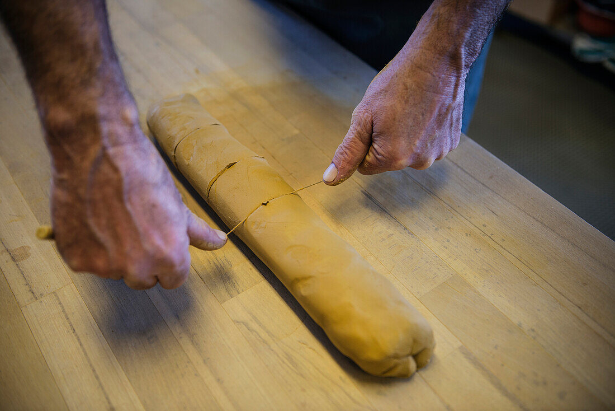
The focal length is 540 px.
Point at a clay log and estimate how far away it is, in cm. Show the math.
Pixel: (294, 242)
Edges: (157, 104), (417, 365)
Span in the image = sqrt((417 - 157)^2 + (365 - 104)^2) = 368 px
Actual span ≈ 38.0 cm
Depth = focal length * actual span / span in the image = 540 * 38.0 / 368 = 55.8 cm
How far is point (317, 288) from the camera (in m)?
0.533
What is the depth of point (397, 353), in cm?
49.9
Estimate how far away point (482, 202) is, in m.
0.665
